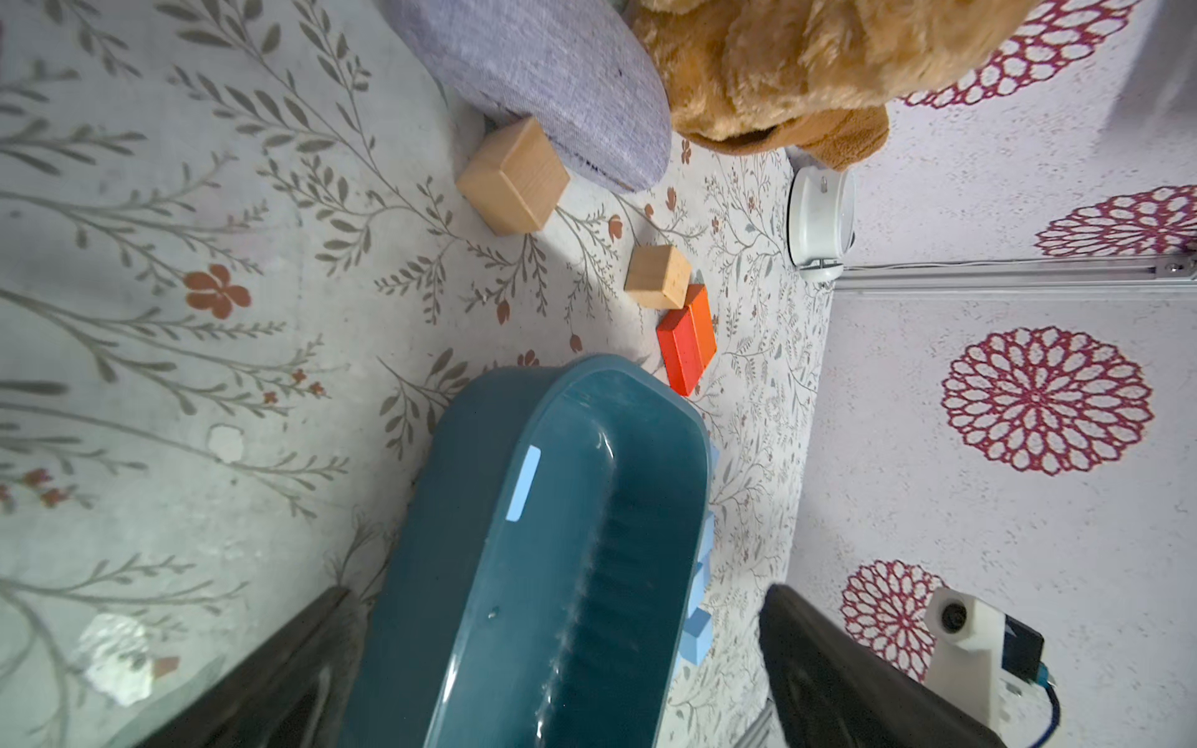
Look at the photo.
Operator: How far do you reckon the tan cube at (513, 180) is from the teal tray at (525, 627) in inches? Leave out the unit.
Robot: 8
Operator: Does the tan cube at (513, 180) fit in 3 in of space side to side? Yes or no?
Robot: yes
Operator: Which is the more distant of the teal tray and the tan cube at (513, 180)?
Robot: teal tray
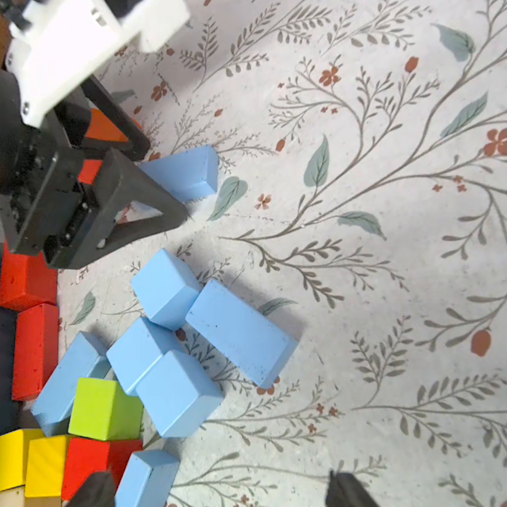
Operator: How far do you reckon the blue cube at (165, 284) is from the green cube at (106, 416) in inches? Leave out the unit.
Robot: 3
Operator: Does the blue block at (223, 318) fit in 2 in of space side to side? Yes or no?
Robot: yes
